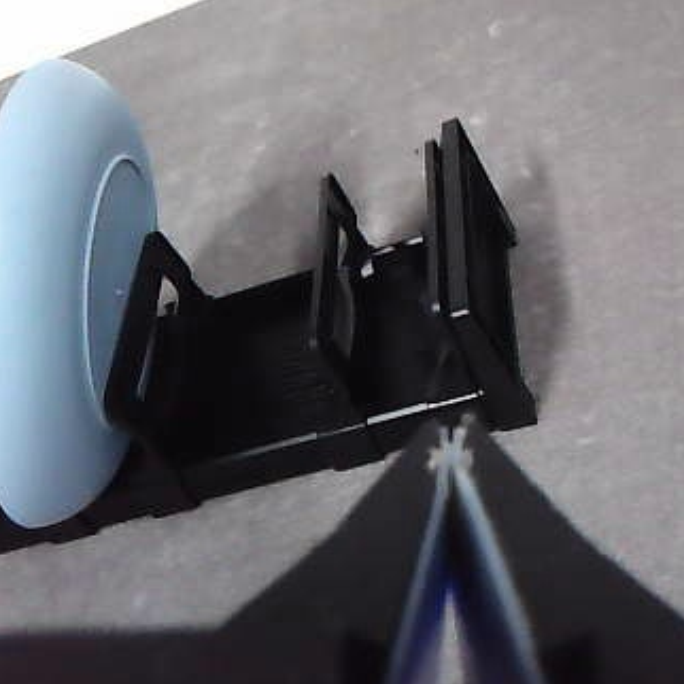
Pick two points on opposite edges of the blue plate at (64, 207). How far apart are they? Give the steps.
Real size: about 18.1 cm
Edge pixels: (23, 525), (84, 68)
Size in pixels = sqrt((84 - 23)^2 + (525 - 68)^2) = 461 px
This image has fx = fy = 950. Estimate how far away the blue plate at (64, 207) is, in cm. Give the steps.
Distance = focal length * real size / size in pixels = 950 * 18.1 / 461 = 37.3 cm
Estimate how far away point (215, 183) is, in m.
0.610
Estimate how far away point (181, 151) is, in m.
0.650
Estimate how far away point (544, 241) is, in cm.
46.9
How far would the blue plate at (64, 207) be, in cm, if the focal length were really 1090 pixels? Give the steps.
Distance = focal length * real size / size in pixels = 1090 * 18.1 / 461 = 42.8 cm
